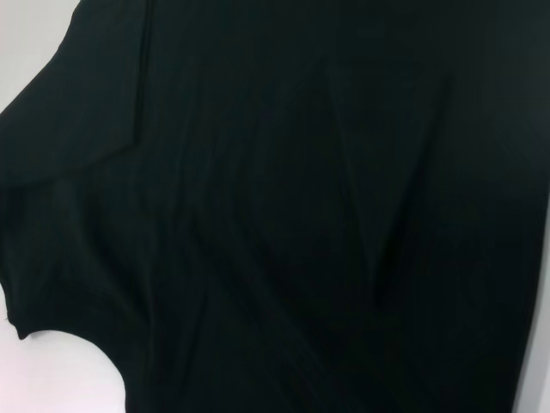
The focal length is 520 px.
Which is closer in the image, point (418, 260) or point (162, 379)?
point (418, 260)

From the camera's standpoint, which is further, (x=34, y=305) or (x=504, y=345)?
(x=34, y=305)

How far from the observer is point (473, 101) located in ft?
0.81

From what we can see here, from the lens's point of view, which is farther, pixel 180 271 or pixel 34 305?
pixel 34 305

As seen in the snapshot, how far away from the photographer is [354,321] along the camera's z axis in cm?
24.5

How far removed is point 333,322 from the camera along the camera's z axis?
250mm

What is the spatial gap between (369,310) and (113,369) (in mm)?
176

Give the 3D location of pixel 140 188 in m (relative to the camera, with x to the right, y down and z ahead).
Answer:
(-0.100, -0.014, 0.373)

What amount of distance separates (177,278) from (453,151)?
177 mm

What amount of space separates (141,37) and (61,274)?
0.20m

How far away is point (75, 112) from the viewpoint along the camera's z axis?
1.511ft

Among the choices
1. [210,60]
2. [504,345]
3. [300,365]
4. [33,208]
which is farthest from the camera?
[33,208]

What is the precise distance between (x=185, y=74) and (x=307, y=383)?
0.793ft

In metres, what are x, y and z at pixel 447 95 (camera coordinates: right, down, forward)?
(0.081, -0.055, 0.255)

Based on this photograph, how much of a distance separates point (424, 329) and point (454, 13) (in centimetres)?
16.0

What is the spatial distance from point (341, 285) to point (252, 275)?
5.6 cm

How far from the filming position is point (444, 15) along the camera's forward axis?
27.2 cm

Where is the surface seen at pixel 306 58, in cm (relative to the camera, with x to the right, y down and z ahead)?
(1.6, -9.1, 31.8)

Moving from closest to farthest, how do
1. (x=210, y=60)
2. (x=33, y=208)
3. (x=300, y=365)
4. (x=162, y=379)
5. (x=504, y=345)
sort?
(x=504, y=345)
(x=300, y=365)
(x=162, y=379)
(x=210, y=60)
(x=33, y=208)

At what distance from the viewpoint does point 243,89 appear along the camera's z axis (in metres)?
0.34

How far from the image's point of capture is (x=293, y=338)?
259 millimetres

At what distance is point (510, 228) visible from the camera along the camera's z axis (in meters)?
0.22

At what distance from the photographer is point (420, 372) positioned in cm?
22.2
